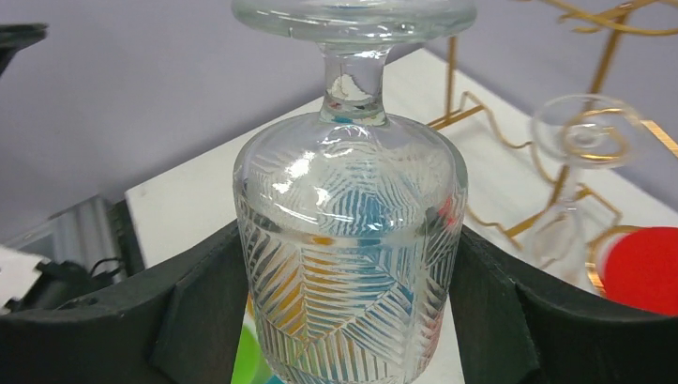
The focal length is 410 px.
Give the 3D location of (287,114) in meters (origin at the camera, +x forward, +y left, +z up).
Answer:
(0.863, 0.108, 0.165)

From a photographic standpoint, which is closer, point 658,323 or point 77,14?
point 658,323

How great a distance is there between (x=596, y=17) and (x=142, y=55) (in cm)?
63.3

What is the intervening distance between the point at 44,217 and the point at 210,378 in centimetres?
81.4

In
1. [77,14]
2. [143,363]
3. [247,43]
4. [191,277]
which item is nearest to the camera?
[143,363]

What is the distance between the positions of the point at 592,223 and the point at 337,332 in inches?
23.50

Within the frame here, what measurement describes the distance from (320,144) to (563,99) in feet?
0.803

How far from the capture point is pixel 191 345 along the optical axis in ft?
0.306

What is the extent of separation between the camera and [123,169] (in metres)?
0.769

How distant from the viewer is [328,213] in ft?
0.307

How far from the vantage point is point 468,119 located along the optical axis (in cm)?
75.6

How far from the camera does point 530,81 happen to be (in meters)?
0.707

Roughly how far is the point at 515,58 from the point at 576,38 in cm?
13.1

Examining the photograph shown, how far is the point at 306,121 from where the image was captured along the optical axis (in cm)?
11.0

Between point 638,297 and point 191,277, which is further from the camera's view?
point 638,297

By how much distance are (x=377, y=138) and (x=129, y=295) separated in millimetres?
64

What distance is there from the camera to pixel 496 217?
0.610 m

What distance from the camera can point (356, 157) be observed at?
0.099 metres

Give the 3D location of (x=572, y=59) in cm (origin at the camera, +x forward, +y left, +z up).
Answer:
(61.3, -36.7, 20.8)

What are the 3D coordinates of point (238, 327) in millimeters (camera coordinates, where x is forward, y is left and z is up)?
(130, 31, -42)

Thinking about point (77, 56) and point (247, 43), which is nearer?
point (77, 56)

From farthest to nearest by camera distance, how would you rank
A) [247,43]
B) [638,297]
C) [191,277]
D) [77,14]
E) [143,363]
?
[247,43], [77,14], [638,297], [191,277], [143,363]

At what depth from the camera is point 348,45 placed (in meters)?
0.091
